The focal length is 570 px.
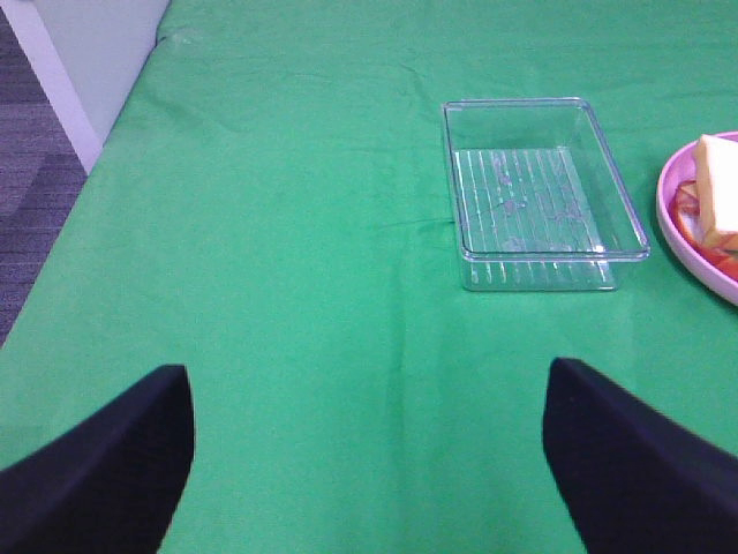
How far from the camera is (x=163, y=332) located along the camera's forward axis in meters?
0.424

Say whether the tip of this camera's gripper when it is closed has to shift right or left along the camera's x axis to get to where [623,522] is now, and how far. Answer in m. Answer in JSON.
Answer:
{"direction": "right", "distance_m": 0.040}

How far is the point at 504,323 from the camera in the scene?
1.394 feet

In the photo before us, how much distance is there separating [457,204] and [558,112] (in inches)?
6.54

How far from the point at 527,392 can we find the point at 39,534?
1.180 ft

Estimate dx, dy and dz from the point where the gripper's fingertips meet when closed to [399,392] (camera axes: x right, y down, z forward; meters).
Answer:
(0.022, 0.065, 0.269)

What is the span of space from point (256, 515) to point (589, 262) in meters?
0.286

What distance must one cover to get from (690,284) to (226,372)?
1.172ft

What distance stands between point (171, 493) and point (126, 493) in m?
0.019

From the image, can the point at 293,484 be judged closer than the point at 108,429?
No

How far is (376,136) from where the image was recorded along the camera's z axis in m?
0.571

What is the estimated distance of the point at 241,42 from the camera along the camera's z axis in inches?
27.33

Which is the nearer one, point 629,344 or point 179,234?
point 629,344

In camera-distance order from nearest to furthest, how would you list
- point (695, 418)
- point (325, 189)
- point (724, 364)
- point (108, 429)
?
point (108, 429) < point (695, 418) < point (724, 364) < point (325, 189)

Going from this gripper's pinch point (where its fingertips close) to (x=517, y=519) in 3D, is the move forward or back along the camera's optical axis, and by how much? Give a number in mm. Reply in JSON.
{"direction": "forward", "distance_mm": 216}

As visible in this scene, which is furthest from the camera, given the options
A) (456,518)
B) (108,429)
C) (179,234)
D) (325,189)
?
(325,189)

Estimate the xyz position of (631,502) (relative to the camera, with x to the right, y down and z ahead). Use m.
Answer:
(0.040, 0.038, 0.088)

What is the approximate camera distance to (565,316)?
1.403ft

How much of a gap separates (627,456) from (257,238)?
42.0cm

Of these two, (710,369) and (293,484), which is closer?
(293,484)

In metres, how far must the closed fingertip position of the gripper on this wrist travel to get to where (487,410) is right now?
0.282

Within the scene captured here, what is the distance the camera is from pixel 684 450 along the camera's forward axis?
8.2cm

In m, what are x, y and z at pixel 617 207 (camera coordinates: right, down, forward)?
(0.196, -0.035, 0.449)

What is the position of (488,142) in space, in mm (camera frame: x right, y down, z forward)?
(118, -107, 556)

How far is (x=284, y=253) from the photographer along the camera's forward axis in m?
0.473

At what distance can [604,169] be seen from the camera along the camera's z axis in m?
0.473

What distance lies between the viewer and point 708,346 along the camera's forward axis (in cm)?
41.0
